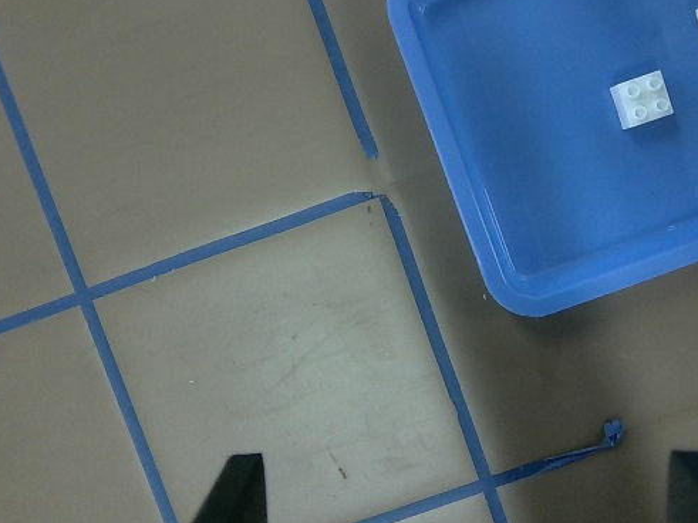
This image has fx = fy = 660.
In the image from the wrist camera, what shift lines the gripper up on the block at (640, 98)? Use centimetres. Tell me briefly.
It needs 14.1 centimetres right and 11.0 centimetres up.
The block at (640, 98) is how far from the camera? Use centimetres. Tell me briefly.
46.5 centimetres from the camera.
